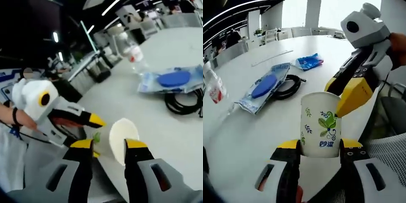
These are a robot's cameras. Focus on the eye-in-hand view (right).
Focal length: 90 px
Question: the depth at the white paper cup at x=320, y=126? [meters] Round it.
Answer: 0.09 meters

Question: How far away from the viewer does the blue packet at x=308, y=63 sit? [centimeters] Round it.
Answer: 37 centimeters

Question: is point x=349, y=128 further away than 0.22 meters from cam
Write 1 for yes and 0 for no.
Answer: 0

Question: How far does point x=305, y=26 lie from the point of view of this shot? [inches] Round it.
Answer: 94 inches

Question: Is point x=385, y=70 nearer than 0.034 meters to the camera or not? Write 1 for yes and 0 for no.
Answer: 0

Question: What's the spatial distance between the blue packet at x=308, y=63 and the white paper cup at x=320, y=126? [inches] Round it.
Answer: 13 inches

